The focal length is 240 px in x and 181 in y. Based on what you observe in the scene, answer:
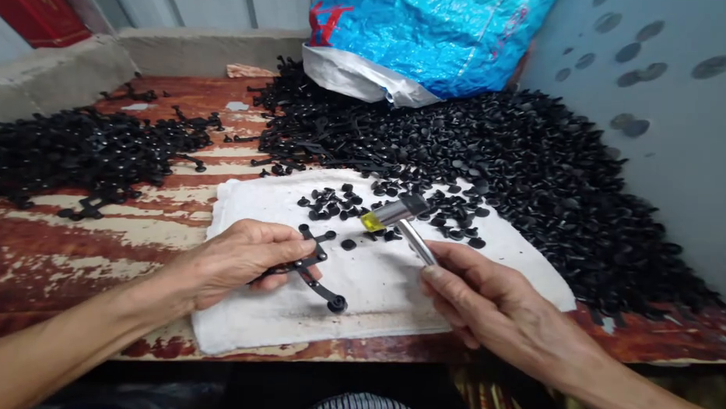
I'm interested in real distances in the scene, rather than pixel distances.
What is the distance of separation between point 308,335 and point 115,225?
29.1cm

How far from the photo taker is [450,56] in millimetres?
402

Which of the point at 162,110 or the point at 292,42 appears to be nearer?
the point at 162,110

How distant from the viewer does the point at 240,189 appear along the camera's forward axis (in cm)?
30.6

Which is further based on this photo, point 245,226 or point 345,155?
point 345,155

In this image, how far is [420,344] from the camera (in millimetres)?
236

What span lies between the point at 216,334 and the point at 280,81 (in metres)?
0.66

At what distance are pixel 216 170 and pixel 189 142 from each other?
8.8 centimetres

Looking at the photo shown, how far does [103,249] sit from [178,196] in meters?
0.12

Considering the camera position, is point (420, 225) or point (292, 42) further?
point (292, 42)

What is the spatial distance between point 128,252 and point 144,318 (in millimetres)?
180

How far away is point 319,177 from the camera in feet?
1.08

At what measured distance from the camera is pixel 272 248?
6.91 inches

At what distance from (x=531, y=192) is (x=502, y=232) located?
9.3cm

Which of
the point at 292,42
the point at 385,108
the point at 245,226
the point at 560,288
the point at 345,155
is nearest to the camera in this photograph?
the point at 245,226

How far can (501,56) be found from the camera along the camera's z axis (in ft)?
1.44

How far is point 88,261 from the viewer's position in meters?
0.23

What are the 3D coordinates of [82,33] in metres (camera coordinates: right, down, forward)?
(-0.646, -0.526, 0.428)

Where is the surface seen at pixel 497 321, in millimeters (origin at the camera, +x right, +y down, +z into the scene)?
(79, 94, 169)

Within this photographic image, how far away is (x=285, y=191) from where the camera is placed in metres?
0.31

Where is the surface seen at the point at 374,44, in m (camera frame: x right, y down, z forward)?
(0.016, -0.335, 0.374)

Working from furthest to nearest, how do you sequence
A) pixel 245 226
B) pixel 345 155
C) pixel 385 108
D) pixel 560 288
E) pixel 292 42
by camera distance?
pixel 292 42, pixel 385 108, pixel 345 155, pixel 560 288, pixel 245 226

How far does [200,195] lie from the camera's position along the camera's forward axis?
30.9 centimetres
